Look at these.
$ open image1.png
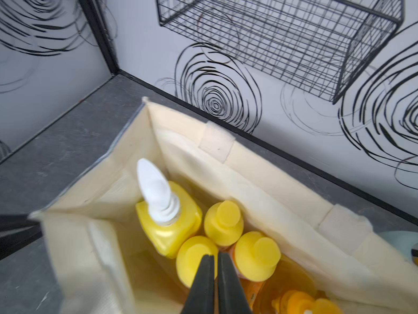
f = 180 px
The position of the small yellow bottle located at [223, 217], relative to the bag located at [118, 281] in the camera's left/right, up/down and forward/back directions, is 4.0 inches right, 1.9 inches up and 1.3 inches forward.
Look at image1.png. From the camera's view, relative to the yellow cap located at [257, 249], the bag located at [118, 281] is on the left.
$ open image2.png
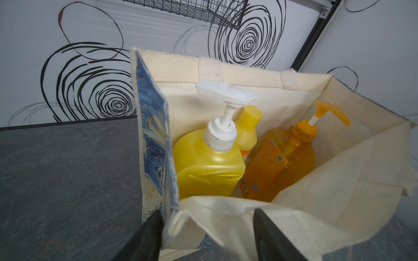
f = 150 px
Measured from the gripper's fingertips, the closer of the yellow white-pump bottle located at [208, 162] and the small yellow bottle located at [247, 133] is the yellow white-pump bottle.
